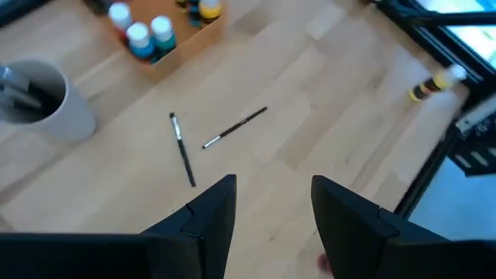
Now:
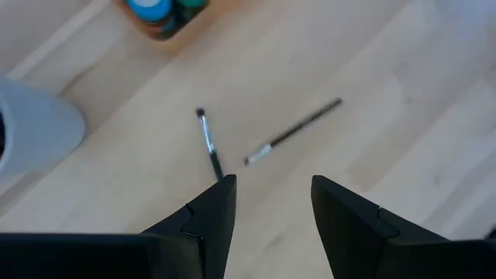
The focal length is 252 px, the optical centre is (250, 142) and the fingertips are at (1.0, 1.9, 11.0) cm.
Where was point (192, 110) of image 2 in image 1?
[167, 114]
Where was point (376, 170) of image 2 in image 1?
[298, 153]
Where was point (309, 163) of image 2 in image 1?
[249, 148]
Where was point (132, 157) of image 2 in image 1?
[124, 146]
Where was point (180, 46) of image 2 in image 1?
[161, 76]
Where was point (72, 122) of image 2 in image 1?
[89, 119]
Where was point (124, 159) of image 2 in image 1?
[118, 147]
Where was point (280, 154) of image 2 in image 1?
[228, 142]
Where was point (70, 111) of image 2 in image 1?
[88, 111]
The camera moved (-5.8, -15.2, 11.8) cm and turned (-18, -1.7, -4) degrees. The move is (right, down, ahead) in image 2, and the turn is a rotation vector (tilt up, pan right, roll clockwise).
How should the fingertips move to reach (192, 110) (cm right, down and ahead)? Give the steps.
In image 1: (167, 114)
Lens distortion: small
With the camera's turn undone = (167, 114) rotated by (18, 1.7, 4) degrees = (173, 23)
Disparity in y = 23 - 110 = -87 px
Pixels from centre = 23 - 142 = -119 px
Depth = (focal length · move down - pixels from centre · move ahead) / disparity = (252 · (-15.2) - (-119) · 11.8) / (-87) = (-3830.4 - (-1404.2)) / (-87) = -2426.2 / (-87) = 27.9 cm
Right of the camera = (x - centre x) · depth / focal length = (192 - 250) · 27.9 / 252 = -6.4 cm
Down from the camera = (y - centre y) · depth / focal length = (110 - 142) · 27.9 / 252 = -3.5 cm
From the fingertips = (right, down, depth) - fingertips = (-6.4, -3.5, 27.9) - (1.0, 1.9, 11.0) = (-7.4, -5.4, 16.9) cm
Between the fingers? no
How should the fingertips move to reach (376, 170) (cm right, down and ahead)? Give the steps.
In image 1: (298, 153)
Lens distortion: small
With the camera's turn undone = (298, 153) rotated by (18, 1.7, 4) degrees = (310, 76)
Disparity in y = 76 - 170 = -94 px
Pixels from centre = 76 - 142 = -66 px
Depth = (focal length · move down - pixels from centre · move ahead) / disparity = (252 · (-15.2) - (-66) · 11.8) / (-94) = (-3830.4 - (-778.8)) / (-94) = -3051.6 / (-94) = 32.5 cm
Right of the camera = (x - centre x) · depth / focal length = (376 - 250) · 32.5 / 252 = 16.2 cm
Down from the camera = (y - centre y) · depth / focal length = (170 - 142) · 32.5 / 252 = 3.6 cm
From the fingertips = (right, down, depth) - fingertips = (16.2, 3.6, 32.5) - (1.0, 1.9, 11.0) = (15.2, 1.7, 21.5) cm
Between the fingers? no
